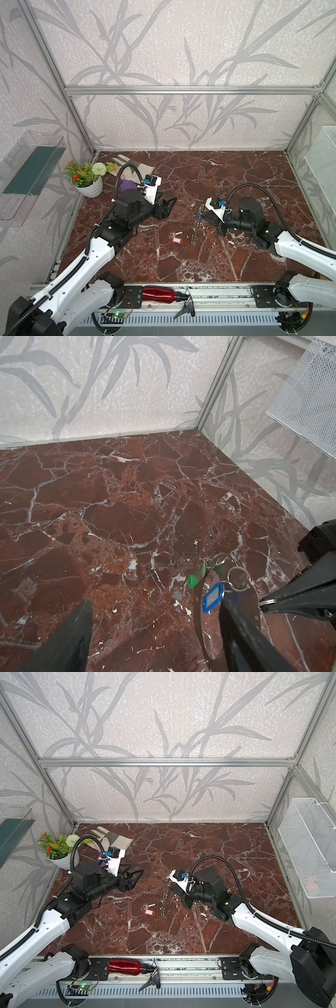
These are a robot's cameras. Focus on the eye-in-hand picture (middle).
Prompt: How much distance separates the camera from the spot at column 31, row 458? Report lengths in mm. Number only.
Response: 420

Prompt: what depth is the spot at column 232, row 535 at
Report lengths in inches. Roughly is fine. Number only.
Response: 20

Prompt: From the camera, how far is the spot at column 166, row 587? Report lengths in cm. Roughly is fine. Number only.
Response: 35

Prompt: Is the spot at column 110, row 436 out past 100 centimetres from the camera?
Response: no

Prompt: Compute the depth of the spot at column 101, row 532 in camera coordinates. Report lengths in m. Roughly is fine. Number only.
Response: 0.37

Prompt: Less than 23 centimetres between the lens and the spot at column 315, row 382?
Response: no

